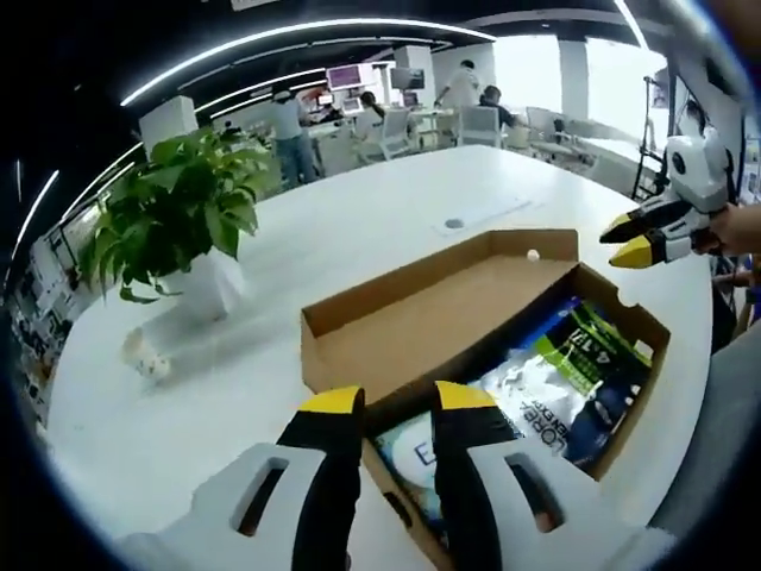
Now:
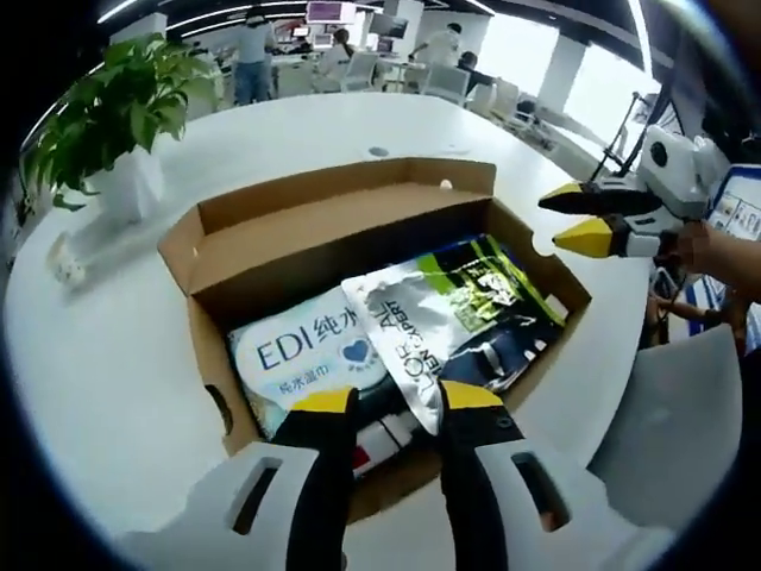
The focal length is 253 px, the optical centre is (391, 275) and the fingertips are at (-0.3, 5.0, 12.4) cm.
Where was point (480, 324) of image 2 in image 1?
[591, 386]
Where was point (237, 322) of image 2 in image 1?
[384, 426]
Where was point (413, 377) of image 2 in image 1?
[549, 444]
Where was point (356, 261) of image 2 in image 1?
[484, 353]
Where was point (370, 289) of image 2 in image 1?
[504, 381]
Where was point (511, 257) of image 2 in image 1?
[603, 316]
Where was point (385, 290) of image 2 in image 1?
[516, 379]
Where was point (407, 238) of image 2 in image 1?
[521, 323]
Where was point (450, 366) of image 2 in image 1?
[574, 428]
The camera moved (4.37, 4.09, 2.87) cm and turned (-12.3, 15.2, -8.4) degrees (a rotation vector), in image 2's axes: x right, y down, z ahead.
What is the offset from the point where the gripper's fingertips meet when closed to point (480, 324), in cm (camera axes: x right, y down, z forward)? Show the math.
Same point in image 1: (591, 386)
Lens distortion: too large to triangulate
Estimated depth ≈ 17.3 cm
Right of the camera ≈ 6.5 cm
Down from the camera ≈ 3.5 cm
Offset = (right, down, depth) - fingertips = (6.5, 3.5, 17.3) - (-0.3, 5.0, 12.4) = (6.8, -1.5, 4.9) cm
Between the fingers? no
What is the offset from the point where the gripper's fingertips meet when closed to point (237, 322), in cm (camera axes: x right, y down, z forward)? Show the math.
Same point in image 1: (384, 426)
Lens distortion: too large to triangulate
Estimated depth ≈ 15.8 cm
Right of the camera ≈ -11.3 cm
Down from the camera ≈ 3.5 cm
Offset = (right, down, depth) - fingertips = (-11.3, 3.5, 15.8) - (-0.3, 5.0, 12.4) = (-11.0, -1.5, 3.4) cm
Between the fingers? no
